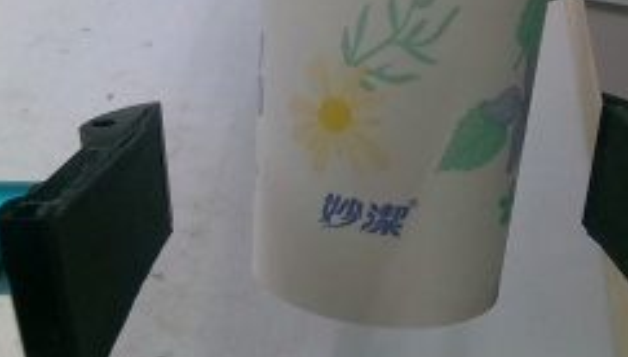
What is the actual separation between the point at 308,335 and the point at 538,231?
0.090 m

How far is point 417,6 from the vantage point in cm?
8.5

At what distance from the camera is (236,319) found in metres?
0.190

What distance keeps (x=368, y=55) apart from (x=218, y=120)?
0.151 meters

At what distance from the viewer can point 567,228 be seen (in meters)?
0.203

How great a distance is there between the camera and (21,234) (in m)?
0.069

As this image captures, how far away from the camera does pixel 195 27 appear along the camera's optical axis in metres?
0.259

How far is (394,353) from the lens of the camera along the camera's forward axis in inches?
7.24

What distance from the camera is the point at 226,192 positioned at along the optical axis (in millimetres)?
215

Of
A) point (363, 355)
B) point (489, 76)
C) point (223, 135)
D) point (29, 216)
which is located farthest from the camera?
point (223, 135)

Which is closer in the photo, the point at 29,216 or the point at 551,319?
the point at 29,216

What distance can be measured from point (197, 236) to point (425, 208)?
126mm

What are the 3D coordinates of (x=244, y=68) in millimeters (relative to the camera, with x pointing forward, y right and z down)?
(246, -31, -49)

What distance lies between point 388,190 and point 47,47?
21.8cm

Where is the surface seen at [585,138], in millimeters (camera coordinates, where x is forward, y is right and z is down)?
(224, 110, -16)

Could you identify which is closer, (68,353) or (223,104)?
(68,353)

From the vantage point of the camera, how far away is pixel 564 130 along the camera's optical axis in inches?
8.89

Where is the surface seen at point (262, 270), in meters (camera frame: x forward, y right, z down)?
(0.113, -0.010, 0.018)

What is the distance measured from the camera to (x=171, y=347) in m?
0.187

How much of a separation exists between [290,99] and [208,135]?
13.7 centimetres

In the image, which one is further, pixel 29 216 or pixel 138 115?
pixel 138 115

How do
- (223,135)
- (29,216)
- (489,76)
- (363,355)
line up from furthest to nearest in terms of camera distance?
(223,135), (363,355), (489,76), (29,216)

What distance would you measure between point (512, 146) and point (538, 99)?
150 mm
